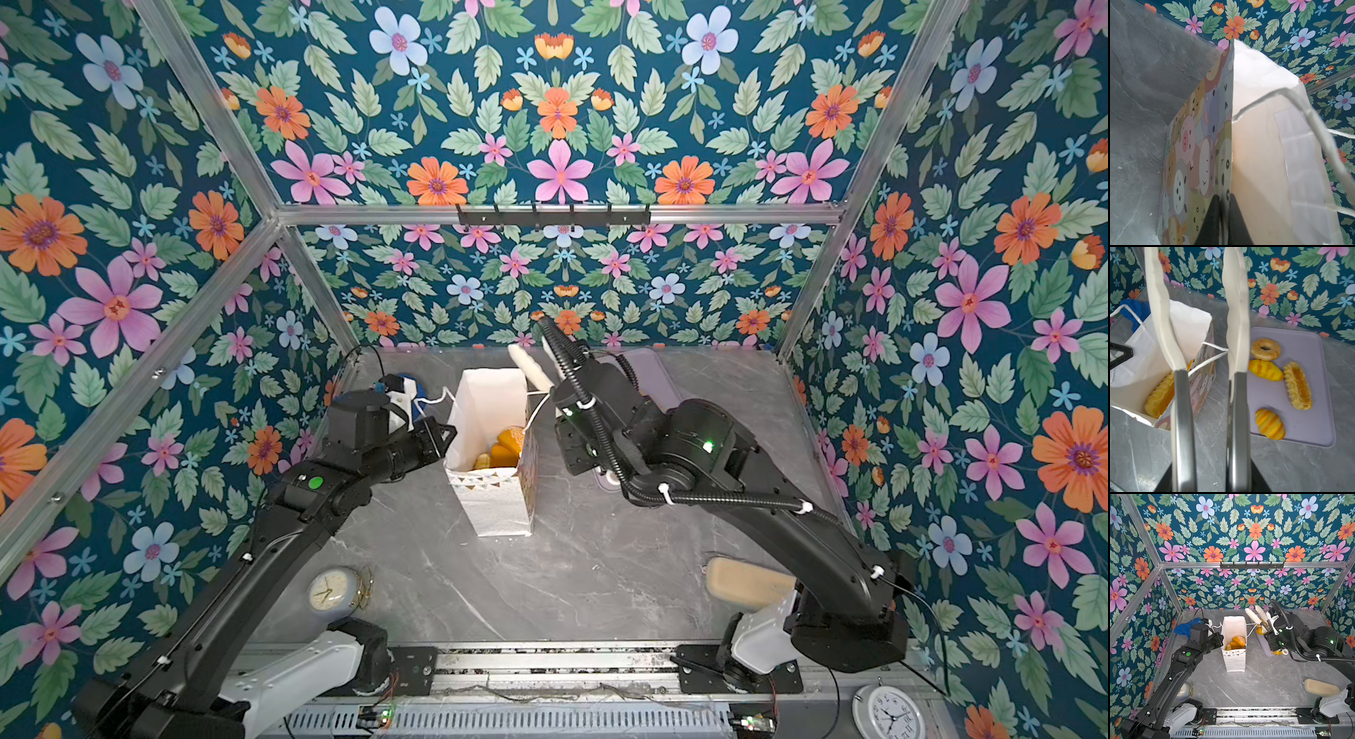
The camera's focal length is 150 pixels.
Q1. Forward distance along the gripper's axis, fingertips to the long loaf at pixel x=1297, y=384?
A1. 327 mm or so.

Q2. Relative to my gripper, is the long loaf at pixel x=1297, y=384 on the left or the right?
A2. For the long loaf at pixel x=1297, y=384, it's right.

